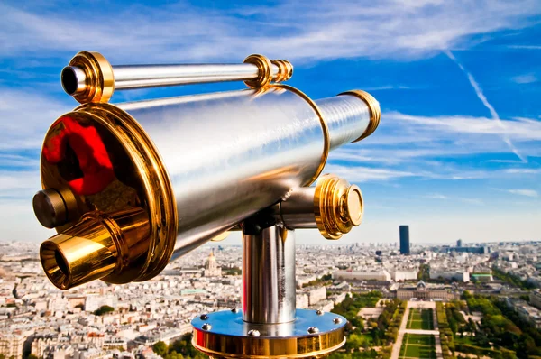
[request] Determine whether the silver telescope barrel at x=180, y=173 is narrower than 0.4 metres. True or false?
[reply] true
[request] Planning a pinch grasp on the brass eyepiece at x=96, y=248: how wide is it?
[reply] Probably around 0.1 metres.
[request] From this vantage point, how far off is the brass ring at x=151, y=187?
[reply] About 1.2 metres from the camera.
